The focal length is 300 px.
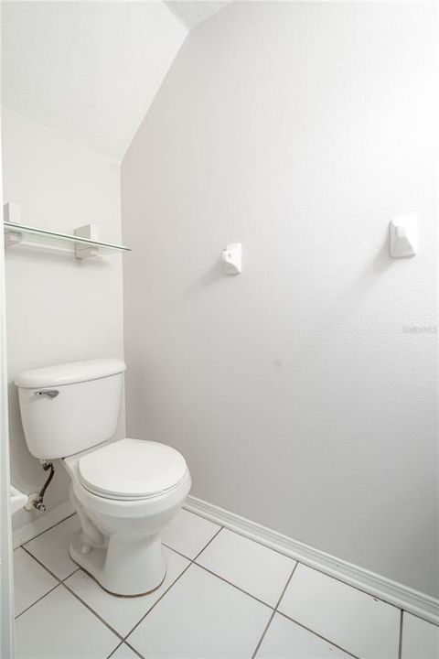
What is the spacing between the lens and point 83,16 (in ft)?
3.52

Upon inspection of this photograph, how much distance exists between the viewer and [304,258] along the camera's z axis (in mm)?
1070

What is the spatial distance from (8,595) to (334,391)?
0.96 metres

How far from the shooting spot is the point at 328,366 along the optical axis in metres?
1.05

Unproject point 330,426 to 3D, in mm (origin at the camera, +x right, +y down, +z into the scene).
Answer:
(392, 343, 1064)

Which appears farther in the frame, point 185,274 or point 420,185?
point 185,274

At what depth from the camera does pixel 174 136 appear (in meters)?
1.33

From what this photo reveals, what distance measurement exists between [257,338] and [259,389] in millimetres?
205

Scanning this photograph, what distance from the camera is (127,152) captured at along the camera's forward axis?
4.94 feet

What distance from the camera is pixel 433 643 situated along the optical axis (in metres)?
0.87

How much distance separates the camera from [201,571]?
43.4 inches

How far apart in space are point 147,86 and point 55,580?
1998 mm

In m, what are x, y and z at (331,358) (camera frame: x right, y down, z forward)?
(0.39, 0.10, 1.04)

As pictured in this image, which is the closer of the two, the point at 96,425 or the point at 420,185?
the point at 420,185

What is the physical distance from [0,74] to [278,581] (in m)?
2.05

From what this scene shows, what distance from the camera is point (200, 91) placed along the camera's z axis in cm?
125

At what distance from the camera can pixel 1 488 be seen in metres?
0.51

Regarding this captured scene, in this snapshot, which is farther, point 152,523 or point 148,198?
point 148,198

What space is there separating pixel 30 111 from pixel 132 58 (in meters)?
0.46

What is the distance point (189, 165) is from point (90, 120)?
485 mm

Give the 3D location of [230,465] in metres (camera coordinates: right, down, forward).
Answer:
(0.05, 0.58, 1.30)
